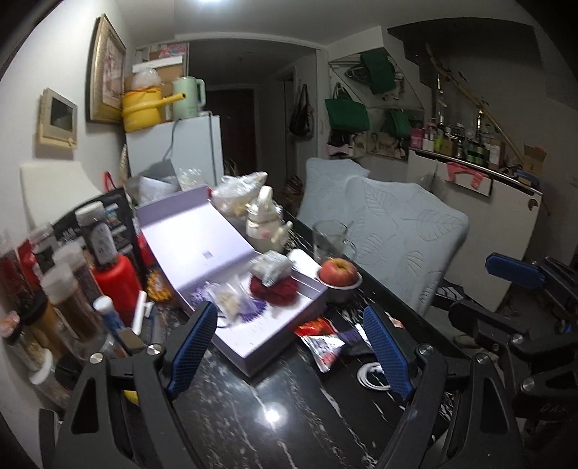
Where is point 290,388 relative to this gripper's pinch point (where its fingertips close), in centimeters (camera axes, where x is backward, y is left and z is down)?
(-16.1, -0.4, 18.9)

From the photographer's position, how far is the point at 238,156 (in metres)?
3.711

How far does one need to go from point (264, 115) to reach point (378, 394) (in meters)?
3.961

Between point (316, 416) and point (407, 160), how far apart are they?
8.597 feet

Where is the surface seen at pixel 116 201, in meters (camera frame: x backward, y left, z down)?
(-0.385, 0.388, -0.096)

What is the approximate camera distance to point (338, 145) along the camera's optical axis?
6.393 ft

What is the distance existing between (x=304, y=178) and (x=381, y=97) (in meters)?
1.408

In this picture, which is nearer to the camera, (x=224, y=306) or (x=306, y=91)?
(x=224, y=306)

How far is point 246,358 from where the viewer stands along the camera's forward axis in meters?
0.291

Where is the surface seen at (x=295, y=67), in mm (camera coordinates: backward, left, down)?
(-2030, -92, -2115)

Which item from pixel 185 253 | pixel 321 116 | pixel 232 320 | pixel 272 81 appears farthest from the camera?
pixel 272 81

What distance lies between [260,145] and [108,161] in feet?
10.961

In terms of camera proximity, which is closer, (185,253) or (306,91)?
(185,253)

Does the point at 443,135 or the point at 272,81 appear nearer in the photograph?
the point at 443,135

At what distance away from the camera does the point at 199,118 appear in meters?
0.937

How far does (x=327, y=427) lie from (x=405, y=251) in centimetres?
49.8

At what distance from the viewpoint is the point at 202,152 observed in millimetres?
1026

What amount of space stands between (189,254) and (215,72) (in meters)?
3.135

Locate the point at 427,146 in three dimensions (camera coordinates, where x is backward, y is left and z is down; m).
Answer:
(-1.391, -1.115, -0.779)

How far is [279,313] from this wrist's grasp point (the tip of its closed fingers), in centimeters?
32.3

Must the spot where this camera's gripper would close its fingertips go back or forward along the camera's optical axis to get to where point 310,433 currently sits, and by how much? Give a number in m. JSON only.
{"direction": "forward", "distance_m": 0.091}

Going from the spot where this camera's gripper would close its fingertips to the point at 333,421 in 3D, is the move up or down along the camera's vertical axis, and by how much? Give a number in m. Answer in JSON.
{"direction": "down", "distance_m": 0.219}

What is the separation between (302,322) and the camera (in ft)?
1.267

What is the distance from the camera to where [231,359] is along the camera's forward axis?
32.9cm

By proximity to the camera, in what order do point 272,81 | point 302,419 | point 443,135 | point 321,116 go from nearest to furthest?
point 302,419 → point 443,135 → point 321,116 → point 272,81

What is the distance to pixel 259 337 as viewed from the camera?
380 millimetres

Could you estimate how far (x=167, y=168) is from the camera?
620 millimetres
